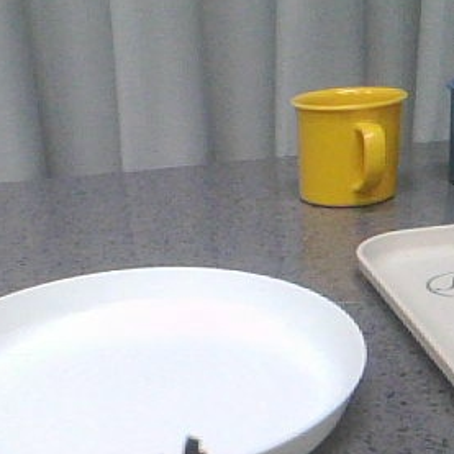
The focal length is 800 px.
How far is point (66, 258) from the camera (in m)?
0.499
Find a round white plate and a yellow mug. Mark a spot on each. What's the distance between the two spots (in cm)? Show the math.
Round white plate: at (66, 382), depth ~ 34.0 cm
Yellow mug: at (346, 125), depth ~ 51.4 cm
Offset across the image ~ 21.9 cm
Depth offset = 51.4 - 34.0 = 17.4 cm
Distance = sqrt(offset across the image**2 + depth offset**2) = sqrt(21.9**2 + 17.4**2) = 28.0 cm
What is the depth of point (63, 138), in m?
0.698
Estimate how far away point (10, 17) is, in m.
0.644
